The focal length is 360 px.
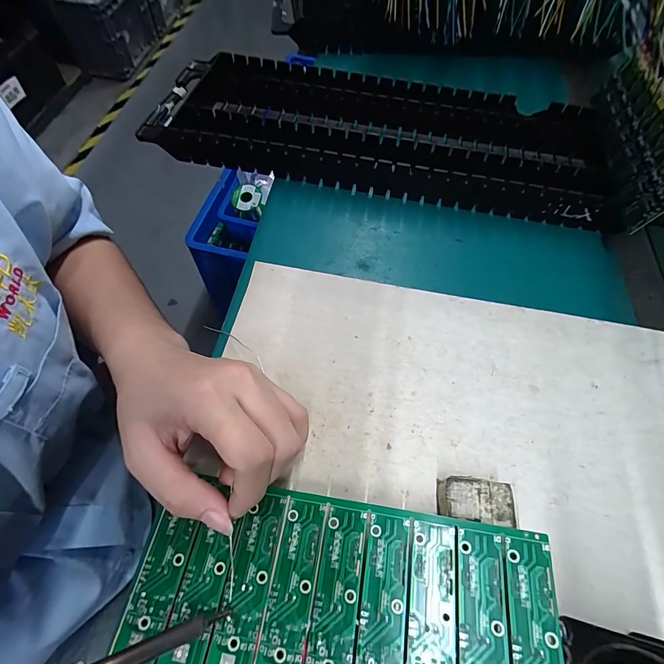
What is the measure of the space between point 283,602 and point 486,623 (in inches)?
3.59

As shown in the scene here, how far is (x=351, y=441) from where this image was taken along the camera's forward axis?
0.734 feet

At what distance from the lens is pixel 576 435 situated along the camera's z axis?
0.755 ft

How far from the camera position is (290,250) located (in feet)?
0.948

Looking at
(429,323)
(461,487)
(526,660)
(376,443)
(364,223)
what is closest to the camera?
(526,660)

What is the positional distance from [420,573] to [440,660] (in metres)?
0.031

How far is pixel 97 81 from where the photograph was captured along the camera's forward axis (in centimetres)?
143.2

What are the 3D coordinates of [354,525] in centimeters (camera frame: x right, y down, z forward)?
(1.2, 9.9, 18.6)

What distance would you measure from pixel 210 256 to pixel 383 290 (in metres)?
0.589

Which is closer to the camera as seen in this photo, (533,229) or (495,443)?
(495,443)

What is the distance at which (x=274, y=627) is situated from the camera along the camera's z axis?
0.544 ft

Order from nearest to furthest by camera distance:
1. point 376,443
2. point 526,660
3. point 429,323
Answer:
1. point 526,660
2. point 376,443
3. point 429,323

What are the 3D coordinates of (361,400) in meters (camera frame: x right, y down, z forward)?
(0.019, 0.045, 0.237)

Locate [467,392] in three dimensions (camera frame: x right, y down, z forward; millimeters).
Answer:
(90, 40, 242)

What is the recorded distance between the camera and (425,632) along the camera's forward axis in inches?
6.33

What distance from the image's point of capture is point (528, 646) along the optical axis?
0.155 m

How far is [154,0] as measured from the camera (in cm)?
146.6

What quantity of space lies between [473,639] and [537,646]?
26 mm

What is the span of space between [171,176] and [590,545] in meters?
1.708

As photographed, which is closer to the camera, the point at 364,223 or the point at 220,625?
the point at 220,625

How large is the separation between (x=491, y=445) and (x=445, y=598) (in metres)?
0.091

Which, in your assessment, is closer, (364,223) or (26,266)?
(26,266)

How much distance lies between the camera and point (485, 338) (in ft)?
0.857
